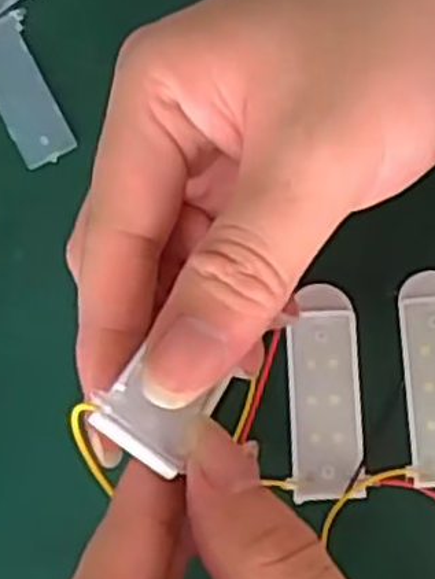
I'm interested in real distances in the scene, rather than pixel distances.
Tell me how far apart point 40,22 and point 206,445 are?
0.157 metres

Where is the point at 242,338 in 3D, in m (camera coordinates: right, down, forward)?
(0.005, 0.010, 0.181)

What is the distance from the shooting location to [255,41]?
18.3 centimetres

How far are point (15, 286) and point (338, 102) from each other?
134 mm

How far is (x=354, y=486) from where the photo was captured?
25.0cm

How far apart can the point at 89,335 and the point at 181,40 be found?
0.219 feet

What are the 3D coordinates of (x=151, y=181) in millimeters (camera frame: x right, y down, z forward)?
(-14, -23, 191)

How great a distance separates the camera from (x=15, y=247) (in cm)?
27.0

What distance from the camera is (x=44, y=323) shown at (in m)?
0.269

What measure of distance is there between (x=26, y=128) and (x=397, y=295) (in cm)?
12.2

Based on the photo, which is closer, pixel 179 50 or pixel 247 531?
pixel 247 531

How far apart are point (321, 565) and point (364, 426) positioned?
0.290 ft

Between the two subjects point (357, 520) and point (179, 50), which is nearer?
point (179, 50)

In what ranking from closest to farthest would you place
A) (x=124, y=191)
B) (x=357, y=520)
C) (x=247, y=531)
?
(x=247, y=531) < (x=124, y=191) < (x=357, y=520)

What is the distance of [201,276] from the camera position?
181 mm

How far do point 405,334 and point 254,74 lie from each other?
0.101 meters

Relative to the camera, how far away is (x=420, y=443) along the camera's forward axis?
0.248 m

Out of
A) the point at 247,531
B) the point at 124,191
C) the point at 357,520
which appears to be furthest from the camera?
the point at 357,520

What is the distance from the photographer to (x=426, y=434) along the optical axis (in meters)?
0.248

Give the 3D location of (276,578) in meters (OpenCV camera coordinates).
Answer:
(0.011, 0.051, 0.163)

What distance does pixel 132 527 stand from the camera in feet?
0.571

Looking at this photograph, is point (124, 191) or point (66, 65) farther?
point (66, 65)

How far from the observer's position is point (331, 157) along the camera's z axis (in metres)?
0.175
